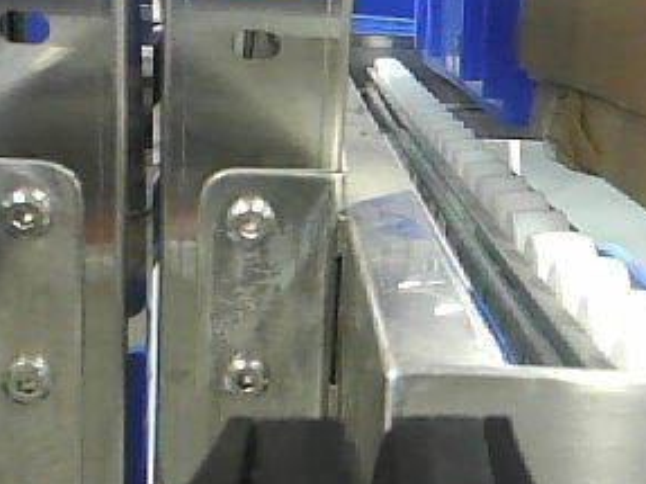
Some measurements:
Of the point at (503,248) and the point at (507,59), the one sitting further away is the point at (507,59).
Along the camera's viewing axis, the point at (300,338) is thirty-one centimetres out.
The distance between the camera and the point at (133,260) comes out to thirty centimetres.
Relative to the point at (178,97), the point at (521,226) is further back by twenty-one centimetres.
The depth of the point at (433,255) is twenty-five centimetres.
The 3D distance between the point at (503,248) and the point at (178,97) comes to twenty-four centimetres.
